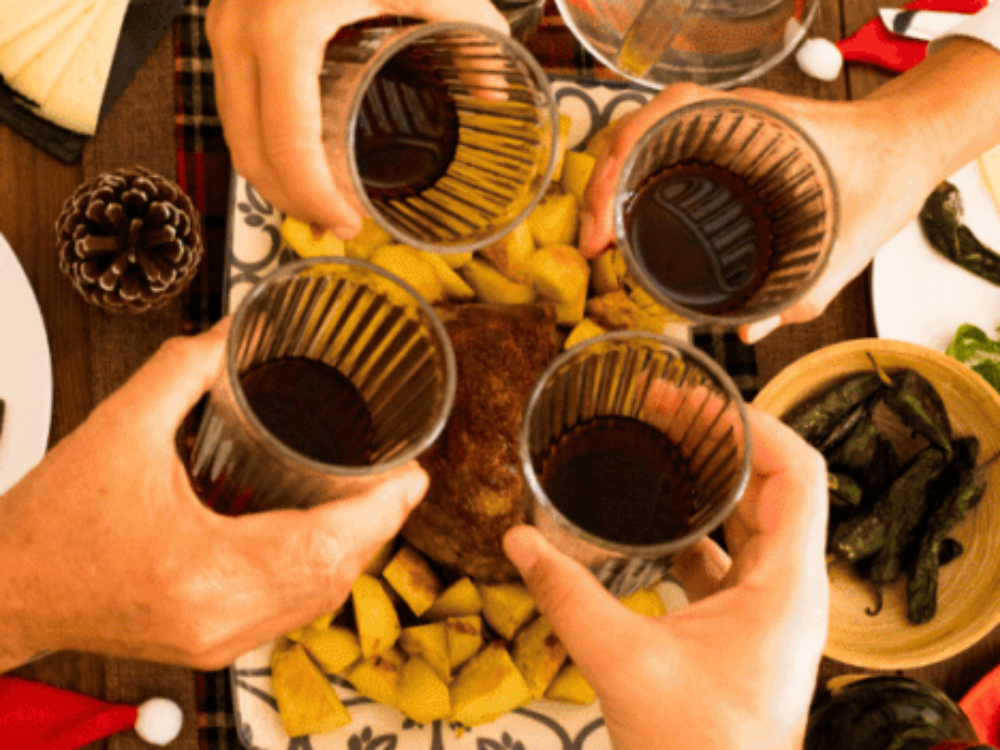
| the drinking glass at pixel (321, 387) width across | 0.085 m |
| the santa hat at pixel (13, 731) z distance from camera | 0.643 m |
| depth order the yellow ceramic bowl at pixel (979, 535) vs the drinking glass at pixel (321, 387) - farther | the yellow ceramic bowl |
